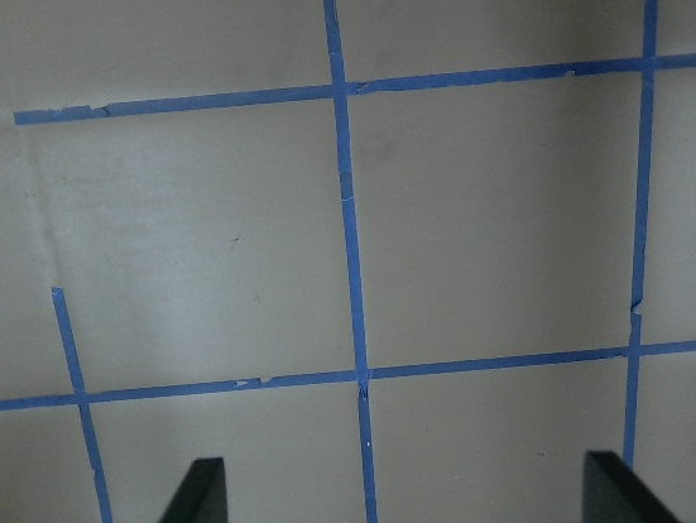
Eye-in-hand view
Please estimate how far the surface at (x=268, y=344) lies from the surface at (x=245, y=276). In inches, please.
2.5 in.
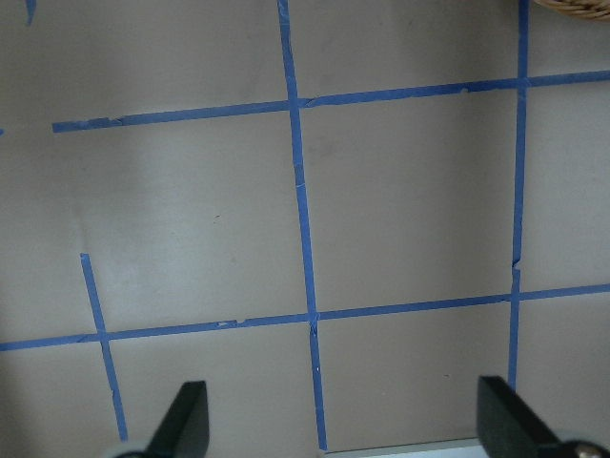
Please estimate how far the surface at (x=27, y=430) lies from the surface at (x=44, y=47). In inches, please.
17.9 in.
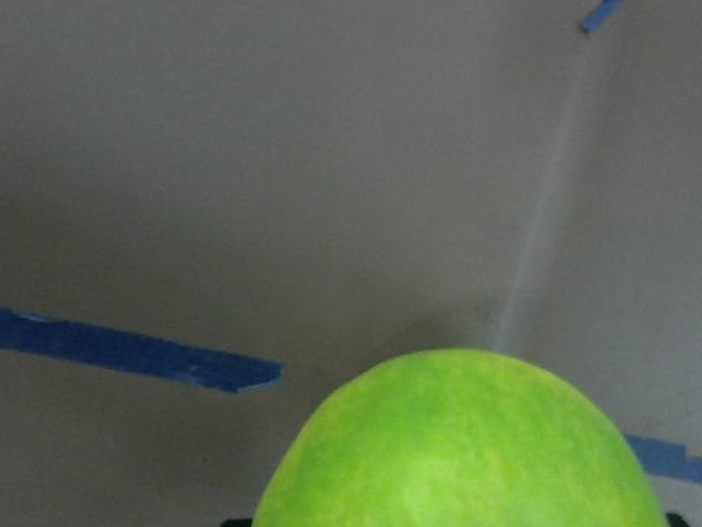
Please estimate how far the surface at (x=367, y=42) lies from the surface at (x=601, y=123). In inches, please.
2.3 in.
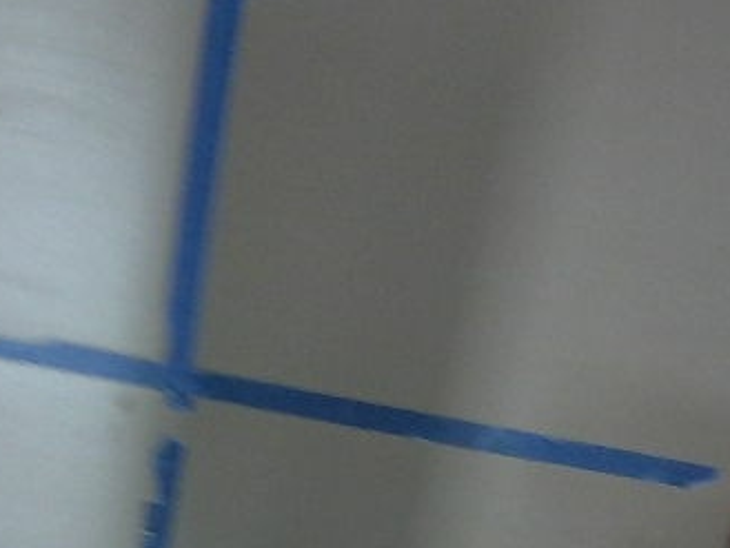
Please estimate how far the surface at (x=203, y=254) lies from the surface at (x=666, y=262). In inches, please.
5.7 in.
